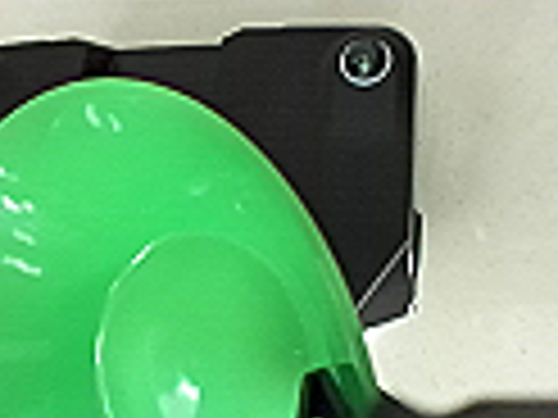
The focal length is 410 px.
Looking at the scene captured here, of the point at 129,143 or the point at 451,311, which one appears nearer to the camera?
the point at 129,143

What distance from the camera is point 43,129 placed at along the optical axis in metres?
0.168

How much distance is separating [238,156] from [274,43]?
1.187 ft

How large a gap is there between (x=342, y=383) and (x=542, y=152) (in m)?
0.649

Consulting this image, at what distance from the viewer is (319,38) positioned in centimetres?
45.9

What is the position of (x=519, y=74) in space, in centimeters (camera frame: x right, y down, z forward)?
(38.6, -21.6, 66.6)

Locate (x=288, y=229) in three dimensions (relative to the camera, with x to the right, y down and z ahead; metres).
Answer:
(0.003, 0.007, 0.144)

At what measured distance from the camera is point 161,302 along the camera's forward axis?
0.178 meters

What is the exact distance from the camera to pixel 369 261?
15.80 inches

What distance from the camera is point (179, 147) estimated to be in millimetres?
163

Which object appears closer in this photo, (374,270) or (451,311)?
(374,270)

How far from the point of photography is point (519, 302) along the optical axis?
0.660 meters

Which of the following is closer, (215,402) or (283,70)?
(215,402)

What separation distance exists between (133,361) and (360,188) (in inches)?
11.59

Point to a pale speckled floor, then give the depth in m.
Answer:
(537, 224), 0.643 m

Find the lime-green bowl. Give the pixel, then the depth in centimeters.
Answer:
(129, 270), 18.5 centimeters

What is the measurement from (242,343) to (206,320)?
0.018 meters

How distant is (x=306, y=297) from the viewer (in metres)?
0.148

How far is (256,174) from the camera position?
0.149 metres
